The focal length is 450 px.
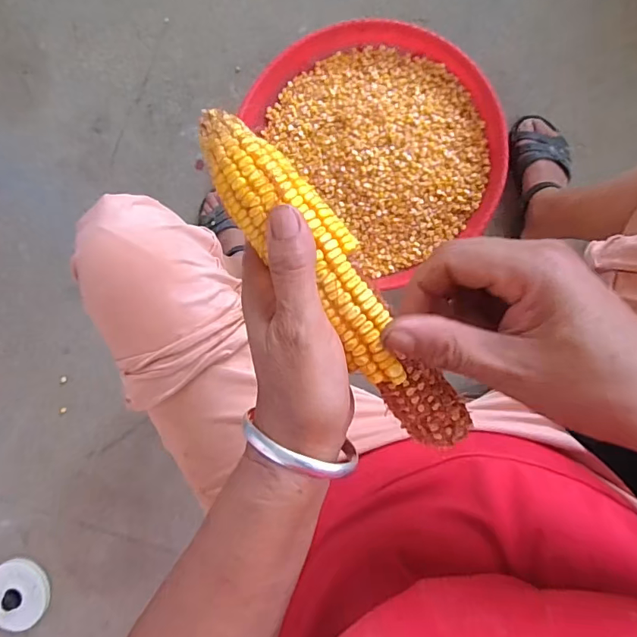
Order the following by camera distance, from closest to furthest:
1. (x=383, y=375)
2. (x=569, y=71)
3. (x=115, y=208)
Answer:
(x=383, y=375)
(x=115, y=208)
(x=569, y=71)

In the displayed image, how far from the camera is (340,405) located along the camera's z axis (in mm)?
219

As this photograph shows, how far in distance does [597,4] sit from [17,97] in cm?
113.0

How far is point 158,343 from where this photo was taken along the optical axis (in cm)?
37.2

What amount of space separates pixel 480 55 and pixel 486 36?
0.119ft

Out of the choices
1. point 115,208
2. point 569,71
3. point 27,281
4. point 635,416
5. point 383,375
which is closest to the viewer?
point 635,416

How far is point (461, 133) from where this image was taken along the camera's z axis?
774mm

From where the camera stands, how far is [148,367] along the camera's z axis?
1.222ft

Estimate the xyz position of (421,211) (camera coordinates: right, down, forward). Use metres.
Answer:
(0.178, -0.194, 0.782)

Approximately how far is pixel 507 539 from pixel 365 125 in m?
0.653

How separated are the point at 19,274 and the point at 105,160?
284 mm

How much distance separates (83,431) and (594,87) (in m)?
1.133

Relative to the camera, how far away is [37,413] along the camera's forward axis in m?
0.894

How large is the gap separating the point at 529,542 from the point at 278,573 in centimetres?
16.5

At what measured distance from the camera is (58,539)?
911 millimetres

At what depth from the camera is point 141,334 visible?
1.216 feet

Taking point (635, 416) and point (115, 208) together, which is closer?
point (635, 416)

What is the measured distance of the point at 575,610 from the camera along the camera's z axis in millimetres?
241

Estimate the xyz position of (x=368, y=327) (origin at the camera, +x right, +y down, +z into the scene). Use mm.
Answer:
(24, 2, 228)

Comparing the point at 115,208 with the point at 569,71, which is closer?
the point at 115,208

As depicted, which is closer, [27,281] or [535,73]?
[535,73]

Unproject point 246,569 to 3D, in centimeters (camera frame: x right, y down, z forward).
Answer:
(-3.5, 11.6, 23.1)

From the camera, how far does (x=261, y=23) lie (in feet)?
2.639
